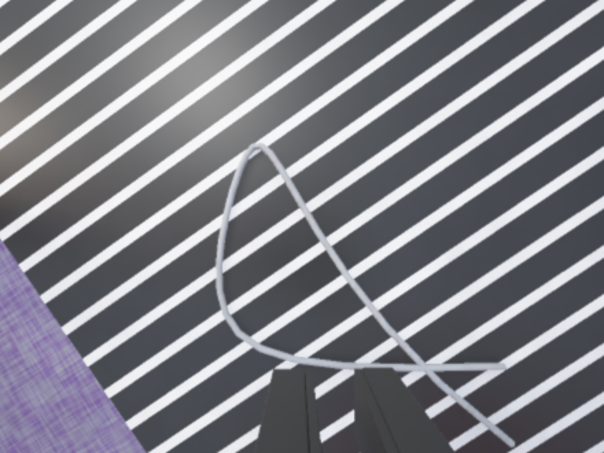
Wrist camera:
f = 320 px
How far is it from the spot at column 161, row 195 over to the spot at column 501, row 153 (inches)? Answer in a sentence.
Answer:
The actual distance between the spot at column 161, row 195 and the spot at column 501, row 153 is close to 7.2 inches.
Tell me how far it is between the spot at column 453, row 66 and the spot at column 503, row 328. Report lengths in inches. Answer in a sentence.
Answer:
The estimated distance from the spot at column 503, row 328 to the spot at column 453, row 66 is 5.5 inches.
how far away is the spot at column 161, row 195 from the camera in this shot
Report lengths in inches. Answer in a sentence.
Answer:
The estimated depth of the spot at column 161, row 195 from the camera is 6.8 inches.
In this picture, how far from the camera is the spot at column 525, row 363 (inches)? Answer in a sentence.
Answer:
From the viewpoint of this photo, the spot at column 525, row 363 is 6.7 inches away.
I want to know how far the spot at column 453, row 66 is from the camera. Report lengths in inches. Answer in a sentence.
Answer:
The camera sees the spot at column 453, row 66 at a depth of 6.8 inches.
